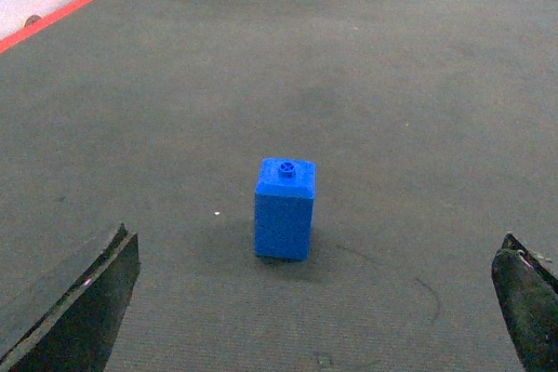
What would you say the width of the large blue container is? 43 mm
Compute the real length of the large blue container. 82 mm
